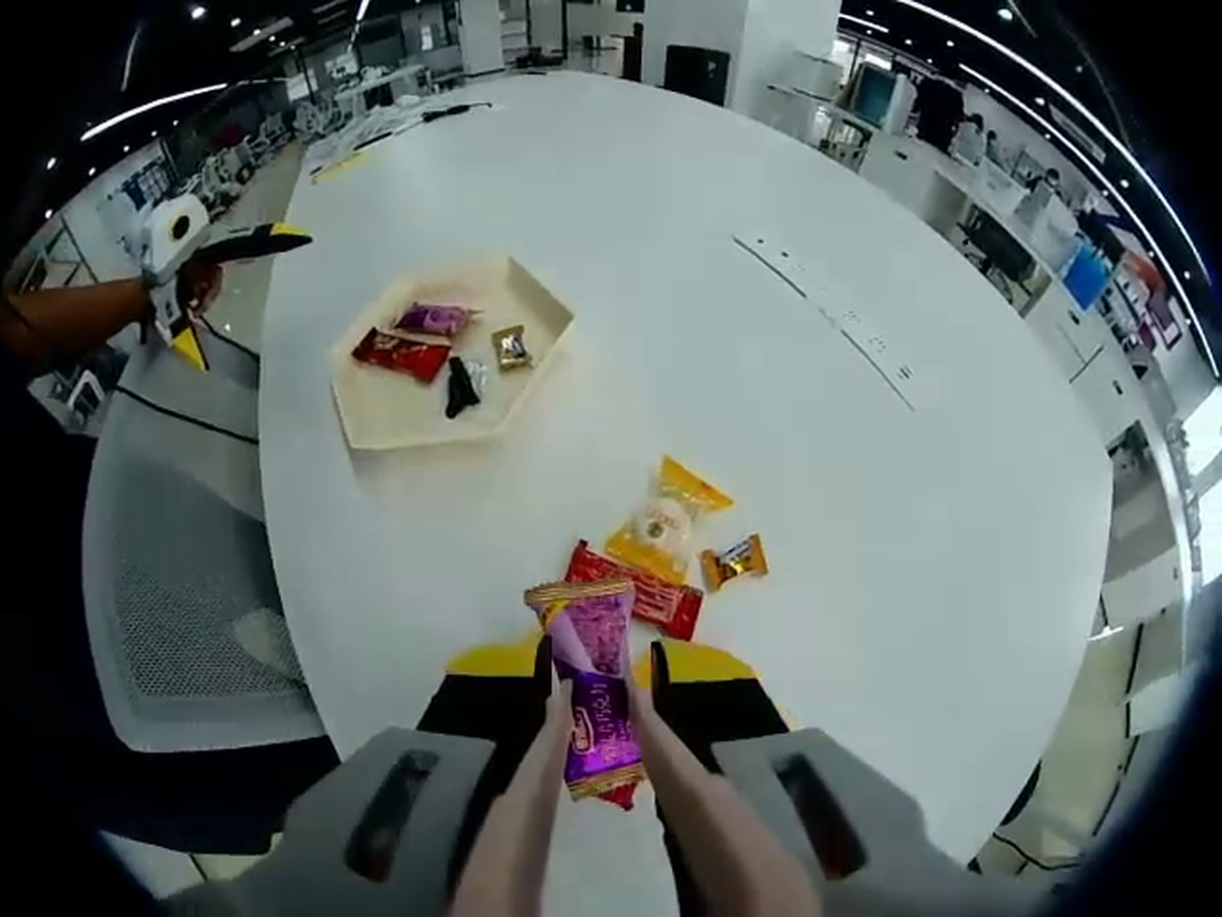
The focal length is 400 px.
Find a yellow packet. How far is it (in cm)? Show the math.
Pixel: (652, 543)
Endpoints: (641, 568), (700, 479)
Span in pixels = √((700 − 641)² + (568 − 479)²) = 107 px
Physical span ≈ 6.7 cm
Depth = focal length × physical span / span in pixels = 400 × 6.7 / 107 = 25.0 cm
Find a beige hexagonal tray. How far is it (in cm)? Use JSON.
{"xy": [388, 409], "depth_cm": 29.6}
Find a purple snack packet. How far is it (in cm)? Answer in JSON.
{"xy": [583, 616], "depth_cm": 13.0}
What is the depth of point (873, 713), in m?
0.20
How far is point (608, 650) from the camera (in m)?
0.12
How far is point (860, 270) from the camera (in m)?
0.42
